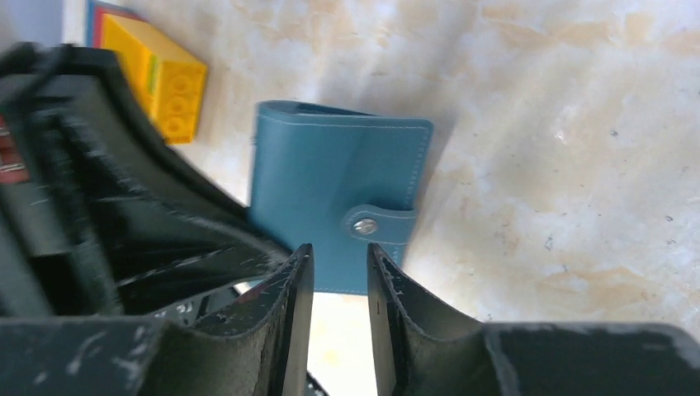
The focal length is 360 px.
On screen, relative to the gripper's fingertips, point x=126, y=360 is lower.
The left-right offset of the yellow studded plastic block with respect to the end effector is 12 cm to the left.
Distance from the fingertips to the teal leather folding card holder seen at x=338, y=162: 4 cm.
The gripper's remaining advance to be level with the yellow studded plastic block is 14 cm.
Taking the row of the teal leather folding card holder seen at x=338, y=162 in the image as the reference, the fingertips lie below it.
